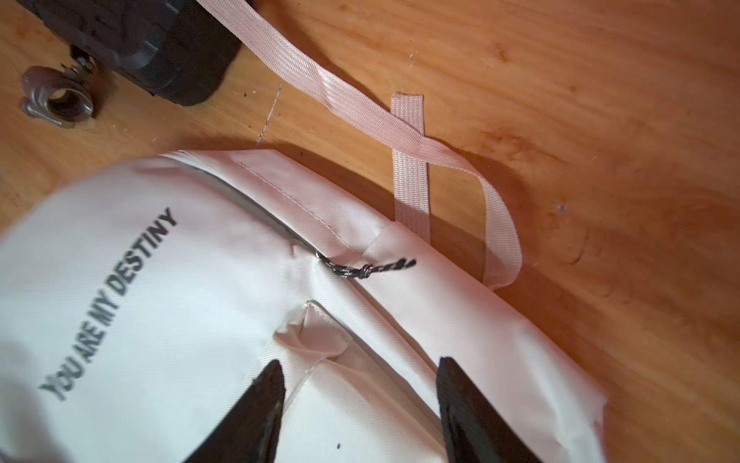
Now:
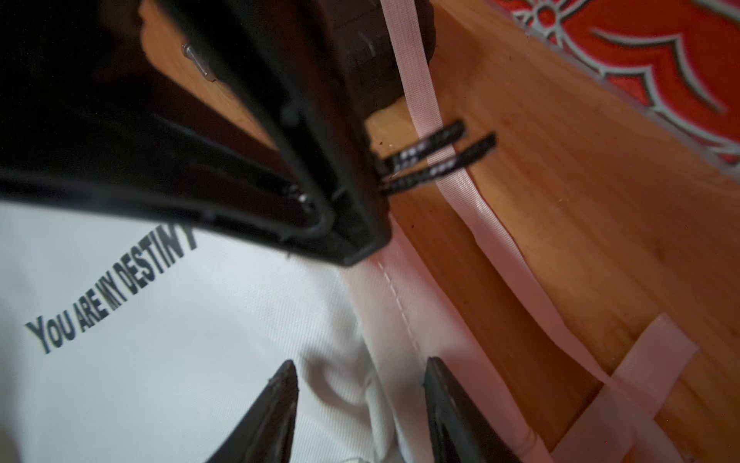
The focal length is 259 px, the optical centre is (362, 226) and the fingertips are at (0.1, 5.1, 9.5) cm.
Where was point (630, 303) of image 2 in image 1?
[490, 112]
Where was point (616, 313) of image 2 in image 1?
[482, 128]
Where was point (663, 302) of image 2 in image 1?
[515, 96]
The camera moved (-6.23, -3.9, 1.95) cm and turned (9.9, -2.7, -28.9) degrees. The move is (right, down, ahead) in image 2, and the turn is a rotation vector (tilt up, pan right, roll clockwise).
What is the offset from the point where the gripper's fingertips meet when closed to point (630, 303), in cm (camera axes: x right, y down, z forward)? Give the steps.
Same point in image 1: (490, 112)
Lens distortion: small
With the camera's turn undone = (490, 112) rotated by (-9.9, 2.7, 28.9) degrees = (528, 234)
Disparity in x = 528 - 630 = -102 px
Pixels from centre = 528 - 362 = 166 px
Depth = (focal length * move right - pixels from centre * move ahead) / disparity = (259 * (-6.23) - 166 * 1.95) / (-102) = (-1613.57 - 323.7) / (-102) = -1937.27 / (-102) = 19.0 cm
Right of the camera: about 19.8 cm
Down from the camera: about 5.3 cm
Offset = (right, down, depth) - fingertips = (19.8, 5.3, 19.0) - (0.1, 5.1, 9.5) = (19.7, 0.2, 9.5) cm
Between the fingers? no
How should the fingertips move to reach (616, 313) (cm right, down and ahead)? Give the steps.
Same point in image 1: (482, 128)
Lens distortion: small
With the camera's turn undone = (482, 128) rotated by (-9.9, 2.7, 28.9) degrees = (515, 244)
Disparity in x = 515 - 616 = -101 px
Pixels from centre = 515 - 362 = 153 px
Depth = (focal length * move right - pixels from centre * move ahead) / disparity = (259 * (-6.23) - 153 * 1.95) / (-101) = (-1613.57 - 298.35) / (-101) = -1911.92 / (-101) = 18.9 cm
Right of the camera: about 18.6 cm
Down from the camera: about 6.0 cm
Offset = (right, down, depth) - fingertips = (18.6, 6.0, 18.9) - (0.1, 5.1, 9.5) = (18.5, 0.9, 9.4) cm
Between the fingers? no
